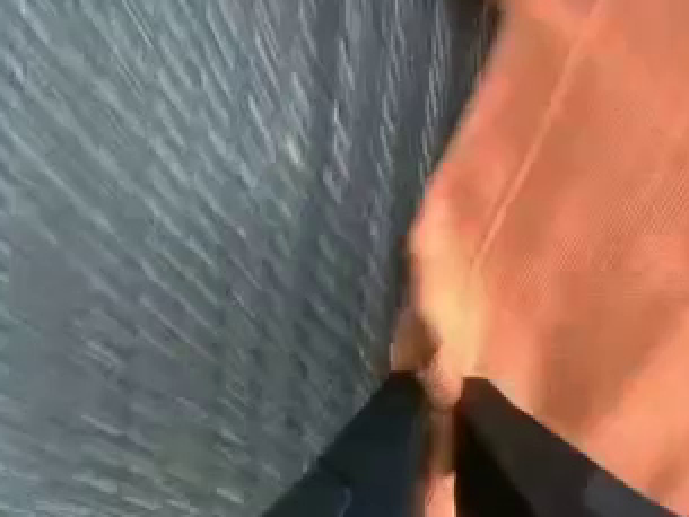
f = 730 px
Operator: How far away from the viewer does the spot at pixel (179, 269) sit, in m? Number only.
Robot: 0.135
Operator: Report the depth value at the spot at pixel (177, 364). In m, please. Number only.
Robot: 0.135
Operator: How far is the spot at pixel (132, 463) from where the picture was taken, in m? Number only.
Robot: 0.135
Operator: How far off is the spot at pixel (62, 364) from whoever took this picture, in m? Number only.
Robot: 0.135
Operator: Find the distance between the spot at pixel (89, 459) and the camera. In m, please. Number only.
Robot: 0.135
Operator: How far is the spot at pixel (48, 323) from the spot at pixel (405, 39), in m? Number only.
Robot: 0.082
